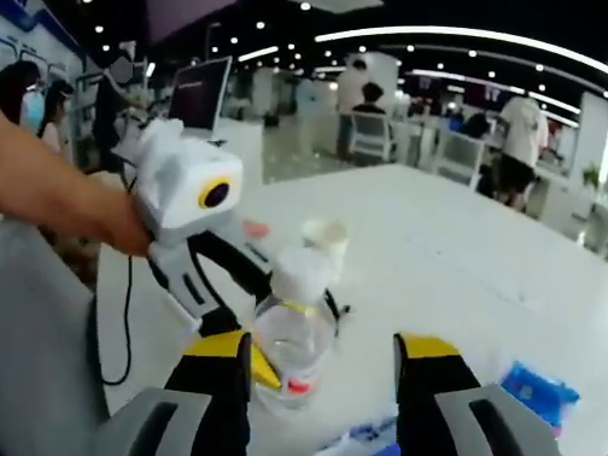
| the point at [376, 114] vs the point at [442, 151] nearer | the point at [442, 151] |
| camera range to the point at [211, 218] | 0.6 ft |
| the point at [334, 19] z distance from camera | 11.7 ft |
